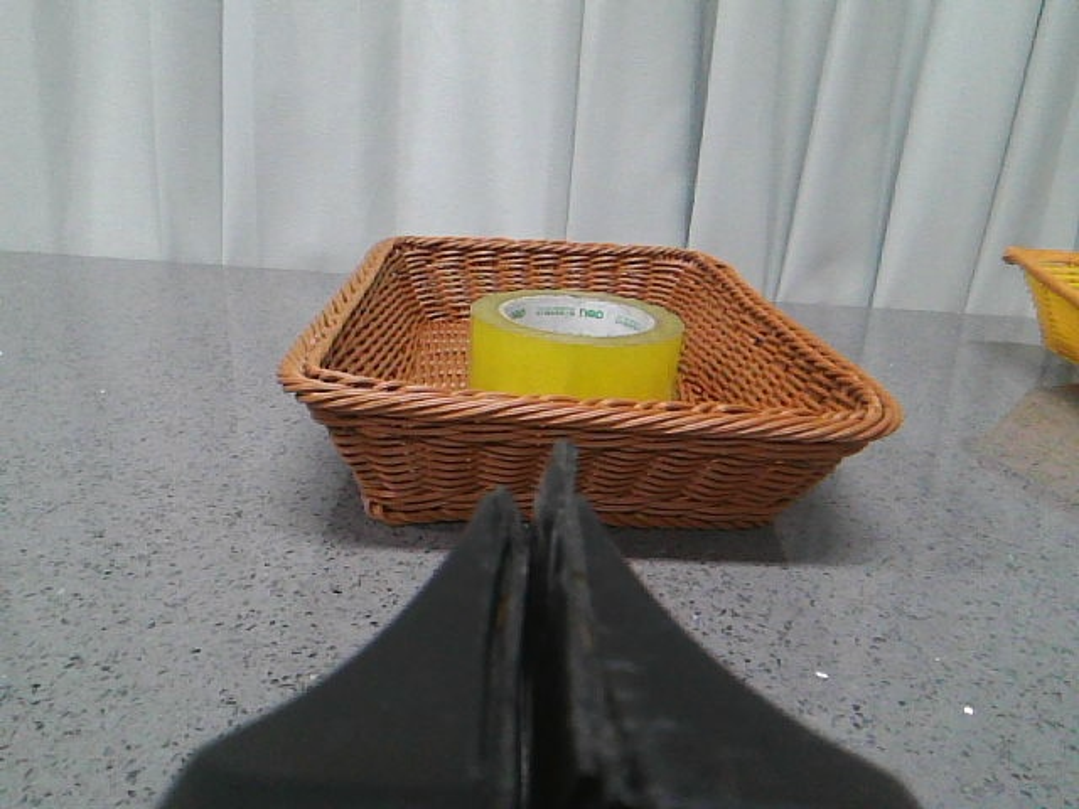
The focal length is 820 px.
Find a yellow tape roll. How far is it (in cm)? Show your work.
Position in the image: (542, 341)
Endpoints: (472, 336), (679, 352)
Size in pixels = √((679 − 472)² + (352 − 336)²) = 208 px
Actual size ≈ 10.3 cm
Depth = focal length × actual size / size in pixels = 820 × 10.3 / 208 = 40.6 cm
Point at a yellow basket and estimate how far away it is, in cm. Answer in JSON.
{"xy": [1051, 265], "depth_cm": 64.1}
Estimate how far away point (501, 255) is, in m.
0.60
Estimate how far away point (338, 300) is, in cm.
42.2
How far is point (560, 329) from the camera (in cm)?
47.1
